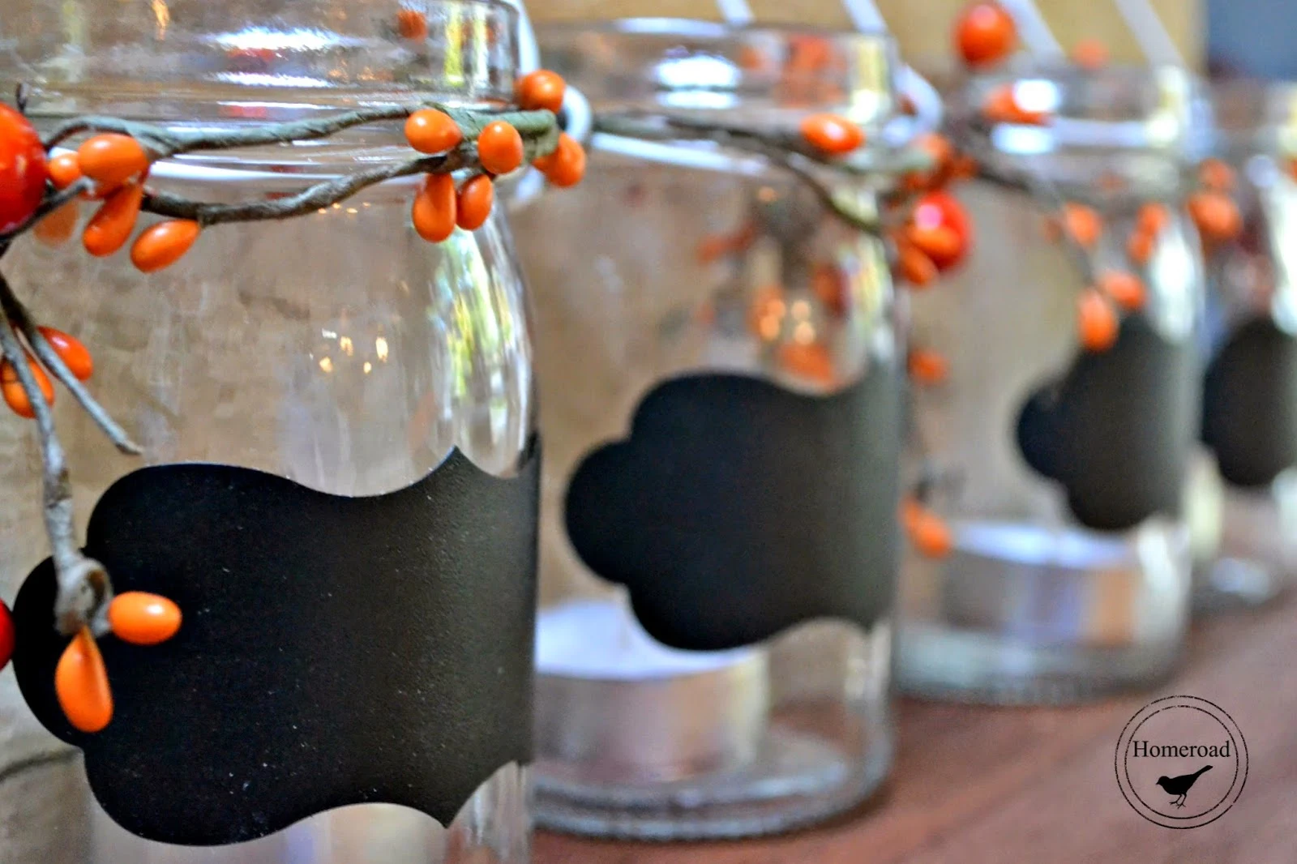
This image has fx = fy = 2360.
Q: Camera distance of the black chalkboard label near (302, 649)? I need it in m. Round it. Leave out the unit.
A: 0.28
Q: depth of the tea light candle inside jar near (639, 701)
I need it in m. Round it. Leave out the unit.
A: 0.36
Q: Distance of the clear glass mason jar near (715, 448) from the lens? I need it in m. Round it. Leave out the unit.
A: 0.35
Q: Which of pixel (371, 324) and pixel (1002, 523) is at the front, depth-wise?
A: pixel (371, 324)
Q: Report the depth value at pixel (514, 97). I need it in m. Round it. Leave out the unit.
A: 0.30
